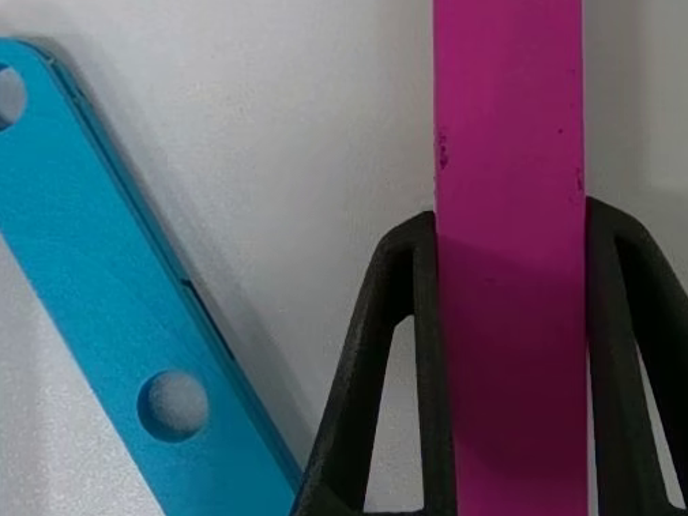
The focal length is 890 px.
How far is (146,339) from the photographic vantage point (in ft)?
0.417

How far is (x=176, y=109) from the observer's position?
134mm

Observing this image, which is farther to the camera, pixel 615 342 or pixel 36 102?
pixel 36 102

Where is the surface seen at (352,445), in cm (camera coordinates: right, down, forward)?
(0.1, 2.0, 9.6)

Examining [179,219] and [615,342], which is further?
[179,219]

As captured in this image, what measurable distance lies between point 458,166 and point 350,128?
2.1cm

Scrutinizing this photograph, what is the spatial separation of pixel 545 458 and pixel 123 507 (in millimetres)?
62

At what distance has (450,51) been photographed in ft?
0.374

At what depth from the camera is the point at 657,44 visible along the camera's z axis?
124 mm

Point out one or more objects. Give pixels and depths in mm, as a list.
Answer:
- blue diagonal [108, 320]: 128 mm
- pink strip [508, 46]: 112 mm

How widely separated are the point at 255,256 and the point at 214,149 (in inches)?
0.66

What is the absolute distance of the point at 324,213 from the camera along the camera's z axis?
130 mm

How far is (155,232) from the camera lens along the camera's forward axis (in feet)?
0.431

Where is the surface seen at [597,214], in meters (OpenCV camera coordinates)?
(0.034, -0.006, 0.117)

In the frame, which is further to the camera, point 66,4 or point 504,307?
point 66,4

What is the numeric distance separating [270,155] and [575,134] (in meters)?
0.045

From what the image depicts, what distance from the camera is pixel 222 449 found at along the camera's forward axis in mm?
125

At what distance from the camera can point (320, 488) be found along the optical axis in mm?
87
